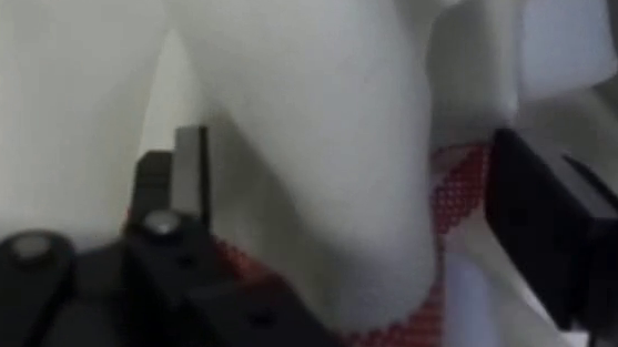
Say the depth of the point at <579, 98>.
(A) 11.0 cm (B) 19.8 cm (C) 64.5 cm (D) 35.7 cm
B
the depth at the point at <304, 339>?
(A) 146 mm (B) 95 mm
B
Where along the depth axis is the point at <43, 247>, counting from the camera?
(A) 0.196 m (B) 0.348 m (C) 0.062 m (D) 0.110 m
D
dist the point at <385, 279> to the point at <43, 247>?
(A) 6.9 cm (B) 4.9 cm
A
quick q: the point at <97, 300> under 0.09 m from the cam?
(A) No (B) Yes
A
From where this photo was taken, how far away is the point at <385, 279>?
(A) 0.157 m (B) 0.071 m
A
